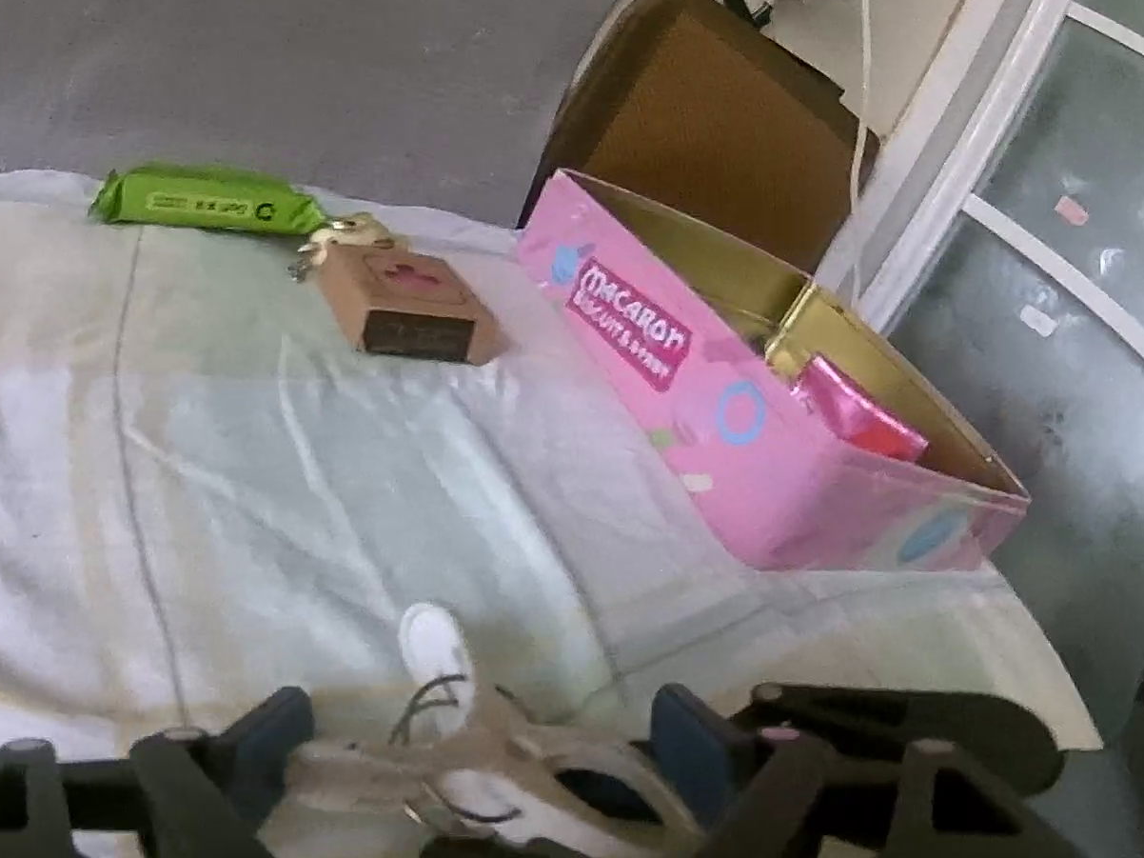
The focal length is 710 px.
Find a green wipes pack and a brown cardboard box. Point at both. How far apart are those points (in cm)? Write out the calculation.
Green wipes pack: at (206, 200), depth ≈ 29.7 cm
Brown cardboard box: at (415, 311), depth ≈ 28.9 cm
Difference across the image ≈ 12.4 cm
Depth difference = 29.7 - 28.9 = 0.8 cm
Total distance = √(difference across the image² + depth difference²) = √(12.4² + 0.8²) = 12.4 cm
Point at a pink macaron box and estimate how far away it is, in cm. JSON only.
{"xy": [762, 396], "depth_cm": 27.8}
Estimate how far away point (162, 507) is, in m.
0.18
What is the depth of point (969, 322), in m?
0.55
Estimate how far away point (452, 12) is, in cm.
37.4
